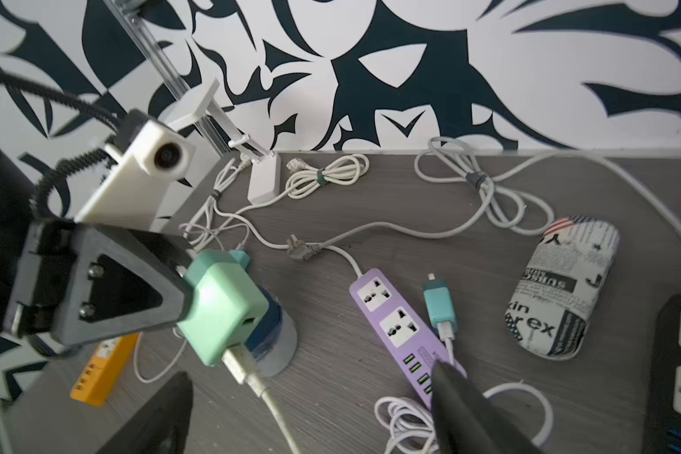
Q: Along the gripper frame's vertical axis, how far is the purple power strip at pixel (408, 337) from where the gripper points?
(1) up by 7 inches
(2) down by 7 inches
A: 2
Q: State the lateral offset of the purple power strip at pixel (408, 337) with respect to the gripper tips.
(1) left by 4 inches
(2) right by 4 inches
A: 2
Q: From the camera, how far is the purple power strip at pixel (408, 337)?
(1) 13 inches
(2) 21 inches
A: 1
